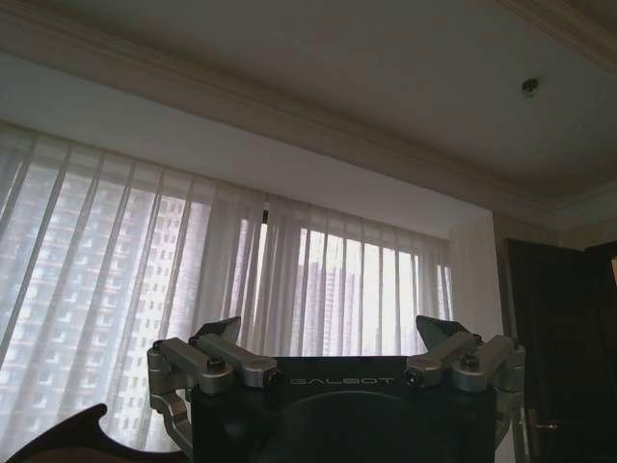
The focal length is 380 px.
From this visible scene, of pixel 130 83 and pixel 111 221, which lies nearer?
pixel 130 83

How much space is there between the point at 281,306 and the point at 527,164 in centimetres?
188.1

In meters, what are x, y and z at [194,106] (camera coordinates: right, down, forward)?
(-0.557, -0.618, 1.823)

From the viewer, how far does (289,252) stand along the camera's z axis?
282.7cm

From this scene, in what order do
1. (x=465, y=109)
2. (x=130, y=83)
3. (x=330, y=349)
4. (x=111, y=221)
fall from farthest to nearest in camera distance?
1. (x=330, y=349)
2. (x=111, y=221)
3. (x=465, y=109)
4. (x=130, y=83)

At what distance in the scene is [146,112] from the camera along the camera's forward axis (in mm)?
1847

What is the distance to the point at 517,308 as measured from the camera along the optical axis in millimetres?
2226

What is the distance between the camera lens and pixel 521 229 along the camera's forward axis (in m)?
2.632

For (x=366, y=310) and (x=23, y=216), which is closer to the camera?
(x=23, y=216)

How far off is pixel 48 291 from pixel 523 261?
277.6 centimetres

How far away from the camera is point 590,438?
210.2 centimetres

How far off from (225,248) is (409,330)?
1.595 m

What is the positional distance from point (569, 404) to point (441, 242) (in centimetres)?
165.2

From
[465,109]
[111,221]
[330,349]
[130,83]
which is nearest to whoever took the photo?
[130,83]

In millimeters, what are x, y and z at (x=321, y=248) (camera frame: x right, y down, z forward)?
(87, 101, 2951)

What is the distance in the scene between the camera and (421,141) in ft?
7.546

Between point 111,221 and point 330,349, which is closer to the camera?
point 111,221

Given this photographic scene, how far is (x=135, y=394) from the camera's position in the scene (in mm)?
2131

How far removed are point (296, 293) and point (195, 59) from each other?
1642 millimetres

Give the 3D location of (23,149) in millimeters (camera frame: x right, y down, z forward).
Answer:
(-1687, -501, 2222)

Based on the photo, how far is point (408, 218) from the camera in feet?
9.400

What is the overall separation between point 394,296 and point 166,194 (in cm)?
191.0

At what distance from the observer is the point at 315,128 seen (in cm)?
208.8
